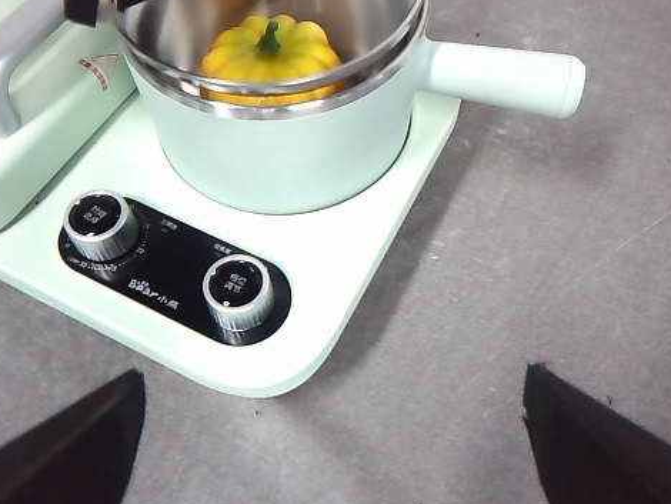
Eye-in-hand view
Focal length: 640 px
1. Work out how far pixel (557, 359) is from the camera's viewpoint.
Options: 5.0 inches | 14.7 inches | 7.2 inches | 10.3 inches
14.7 inches
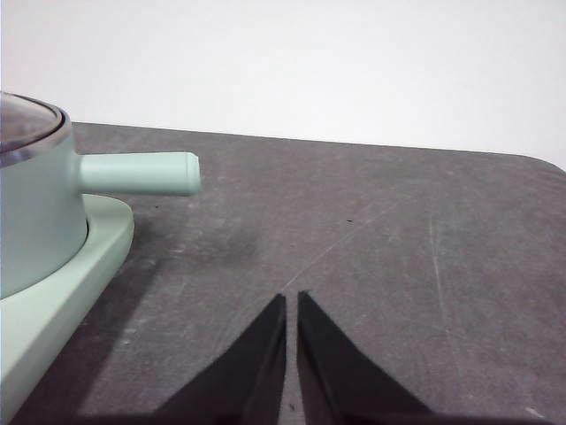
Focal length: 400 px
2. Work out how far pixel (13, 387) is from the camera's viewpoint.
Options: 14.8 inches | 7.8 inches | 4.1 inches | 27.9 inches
7.8 inches
